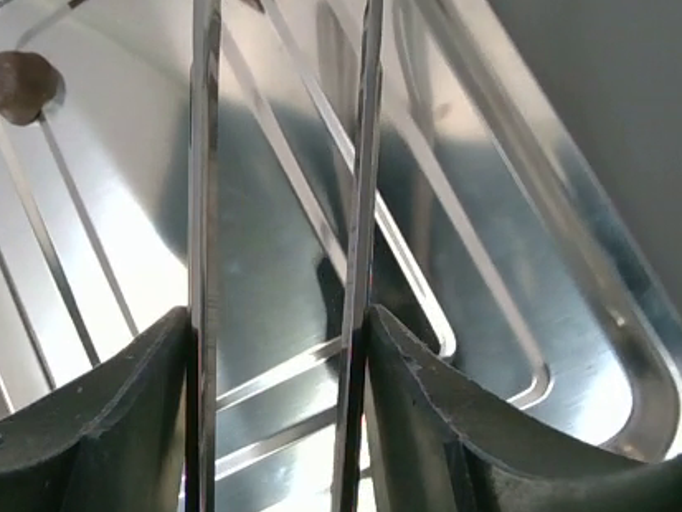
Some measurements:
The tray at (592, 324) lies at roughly 21.8 cm from the camera.
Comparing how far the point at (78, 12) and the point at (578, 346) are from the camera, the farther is the point at (78, 12).
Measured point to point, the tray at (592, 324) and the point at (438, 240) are 5.6 cm apart.
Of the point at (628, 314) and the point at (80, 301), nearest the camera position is the point at (628, 314).
